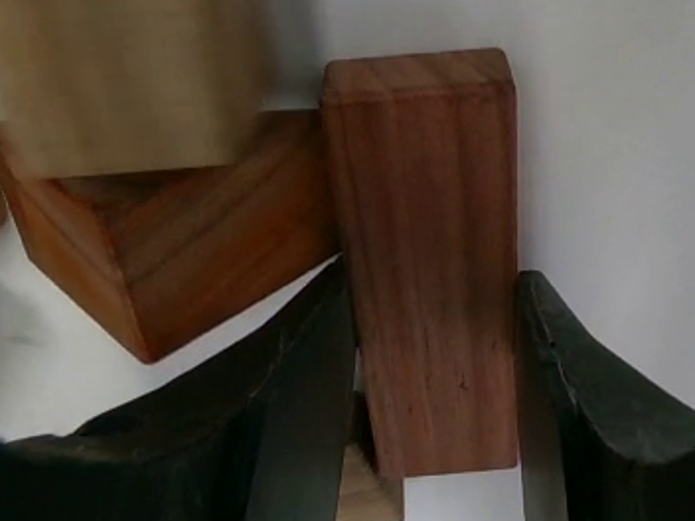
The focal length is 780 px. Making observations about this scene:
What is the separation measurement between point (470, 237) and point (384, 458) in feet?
0.191

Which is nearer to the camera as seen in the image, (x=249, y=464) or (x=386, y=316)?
(x=249, y=464)

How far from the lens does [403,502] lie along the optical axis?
0.606 ft

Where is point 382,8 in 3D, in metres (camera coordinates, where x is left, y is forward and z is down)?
(-0.005, 0.120, -0.040)

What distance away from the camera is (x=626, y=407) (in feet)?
0.259

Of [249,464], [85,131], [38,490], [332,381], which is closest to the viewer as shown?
[38,490]

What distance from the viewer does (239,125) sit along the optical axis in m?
0.104

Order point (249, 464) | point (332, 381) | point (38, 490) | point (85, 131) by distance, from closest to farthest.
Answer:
1. point (38, 490)
2. point (249, 464)
3. point (85, 131)
4. point (332, 381)

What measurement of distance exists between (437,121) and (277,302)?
55mm

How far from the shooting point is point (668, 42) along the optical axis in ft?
0.391

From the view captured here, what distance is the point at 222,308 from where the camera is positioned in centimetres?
12.5

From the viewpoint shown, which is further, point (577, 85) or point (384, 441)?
point (384, 441)

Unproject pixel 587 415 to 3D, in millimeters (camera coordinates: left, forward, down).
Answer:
(-24, 77, 16)

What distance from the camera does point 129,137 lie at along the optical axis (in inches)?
4.03

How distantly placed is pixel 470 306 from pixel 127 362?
0.247 feet

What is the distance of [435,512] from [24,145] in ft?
0.448

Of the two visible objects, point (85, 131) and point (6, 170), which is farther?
point (6, 170)

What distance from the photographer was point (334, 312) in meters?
0.126

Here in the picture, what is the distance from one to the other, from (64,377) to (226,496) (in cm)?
10.9

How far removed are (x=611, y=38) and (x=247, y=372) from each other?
0.253ft

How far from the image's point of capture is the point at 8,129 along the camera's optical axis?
10.2 centimetres

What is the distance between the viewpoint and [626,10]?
0.117 meters

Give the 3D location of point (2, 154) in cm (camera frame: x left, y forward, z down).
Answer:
(5.5, 13.3, -1.7)
